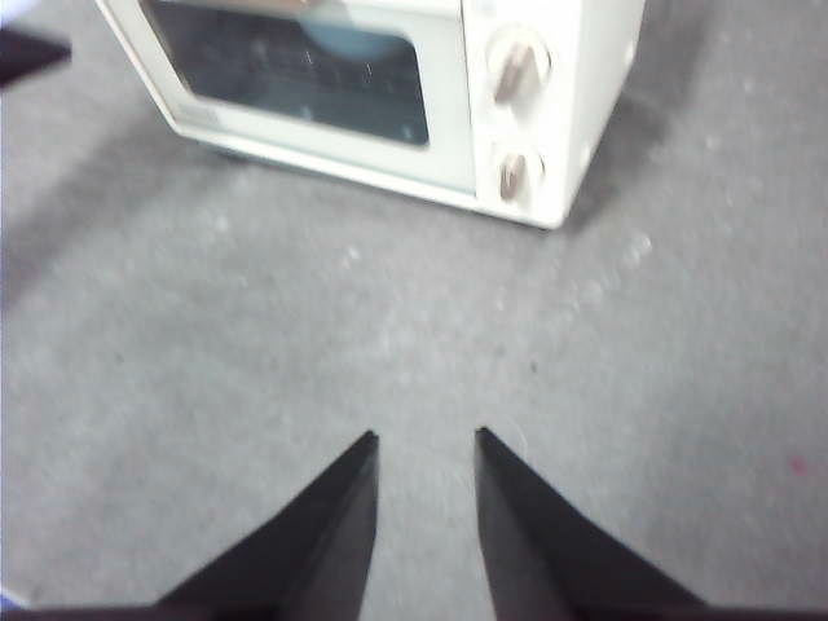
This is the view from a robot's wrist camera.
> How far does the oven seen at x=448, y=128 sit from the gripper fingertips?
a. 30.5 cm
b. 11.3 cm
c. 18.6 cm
a. 30.5 cm
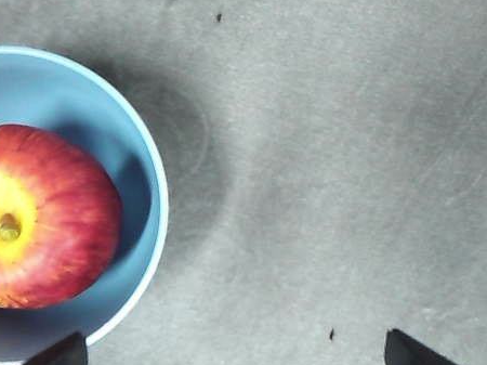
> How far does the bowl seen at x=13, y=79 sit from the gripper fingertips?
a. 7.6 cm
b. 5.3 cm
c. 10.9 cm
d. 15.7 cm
d. 15.7 cm
